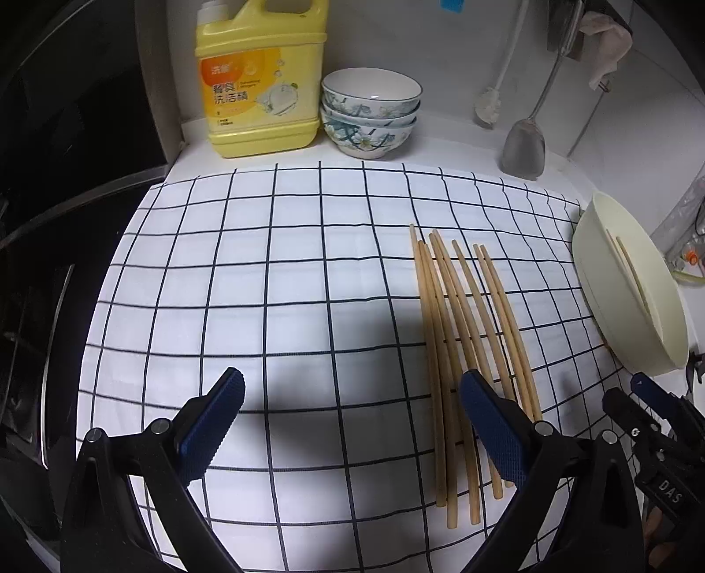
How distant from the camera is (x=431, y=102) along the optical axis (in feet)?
1.07

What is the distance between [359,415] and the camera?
0.530 feet

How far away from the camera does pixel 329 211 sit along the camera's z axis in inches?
9.71

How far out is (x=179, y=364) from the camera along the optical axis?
161mm

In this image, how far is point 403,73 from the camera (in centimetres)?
28.0

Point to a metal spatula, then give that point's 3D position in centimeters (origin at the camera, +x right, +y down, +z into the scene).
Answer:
[524, 145], at (26.2, -22.7, 30.3)

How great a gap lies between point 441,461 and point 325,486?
0.254ft

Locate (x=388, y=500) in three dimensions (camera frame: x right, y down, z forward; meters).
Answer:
(0.023, 0.129, 0.133)

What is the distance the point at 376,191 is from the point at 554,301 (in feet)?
0.74

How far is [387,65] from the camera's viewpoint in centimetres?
27.0

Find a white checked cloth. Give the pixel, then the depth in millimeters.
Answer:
(264,286), 201 millimeters

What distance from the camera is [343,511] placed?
0.13m

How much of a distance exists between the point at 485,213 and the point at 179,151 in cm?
42.3

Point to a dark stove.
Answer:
[53,220]

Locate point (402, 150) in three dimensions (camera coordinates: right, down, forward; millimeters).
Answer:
(70, -200, 335)

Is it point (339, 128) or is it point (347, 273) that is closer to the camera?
point (347, 273)

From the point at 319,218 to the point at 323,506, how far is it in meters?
0.23

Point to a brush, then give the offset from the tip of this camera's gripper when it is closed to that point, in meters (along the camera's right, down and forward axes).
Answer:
(489, 106), offset (0.218, -0.334, 0.180)

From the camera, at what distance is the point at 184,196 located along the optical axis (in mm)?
233

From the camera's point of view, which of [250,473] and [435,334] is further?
[435,334]

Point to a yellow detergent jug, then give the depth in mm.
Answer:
(260, 79), 202 mm

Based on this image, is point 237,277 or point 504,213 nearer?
point 237,277
